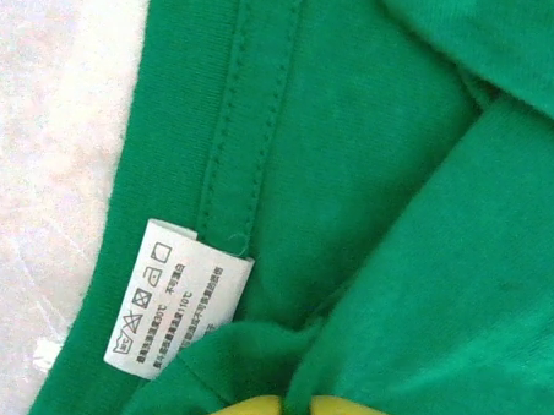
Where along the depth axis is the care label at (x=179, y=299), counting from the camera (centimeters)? The distance between the lens and the care label at (x=179, y=299) is 9.1 cm.
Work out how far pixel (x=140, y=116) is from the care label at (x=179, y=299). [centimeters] Straight-line distance, pixel (x=140, y=116) to the care label at (x=179, y=299): 3.4 cm.
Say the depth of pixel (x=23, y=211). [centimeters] The depth at pixel (x=23, y=211) is 9.0 cm.
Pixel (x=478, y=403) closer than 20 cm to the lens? Yep
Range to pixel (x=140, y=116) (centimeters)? The estimated depth of pixel (x=140, y=116) from the camera is 8.8 cm.
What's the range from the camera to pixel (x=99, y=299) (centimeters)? The distance between the lens and pixel (x=99, y=299) is 9.2 cm.
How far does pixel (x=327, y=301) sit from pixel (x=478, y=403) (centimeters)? distance from pixel (x=478, y=403) to pixel (x=327, y=301) is roughly 3.6 cm
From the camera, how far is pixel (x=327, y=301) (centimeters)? In this image, the depth of pixel (x=327, y=301) is roughly 9.3 cm.
